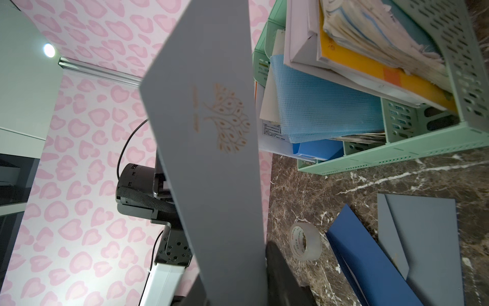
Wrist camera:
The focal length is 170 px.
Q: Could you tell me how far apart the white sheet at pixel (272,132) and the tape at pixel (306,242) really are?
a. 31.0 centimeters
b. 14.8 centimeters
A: a
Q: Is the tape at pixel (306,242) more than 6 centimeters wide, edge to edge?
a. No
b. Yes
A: b
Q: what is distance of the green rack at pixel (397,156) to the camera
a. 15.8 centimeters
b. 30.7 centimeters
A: b
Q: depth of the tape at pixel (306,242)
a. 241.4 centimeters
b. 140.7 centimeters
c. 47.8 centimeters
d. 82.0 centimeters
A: c
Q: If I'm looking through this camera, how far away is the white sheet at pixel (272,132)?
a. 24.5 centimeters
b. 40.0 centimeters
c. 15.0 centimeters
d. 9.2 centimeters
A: b
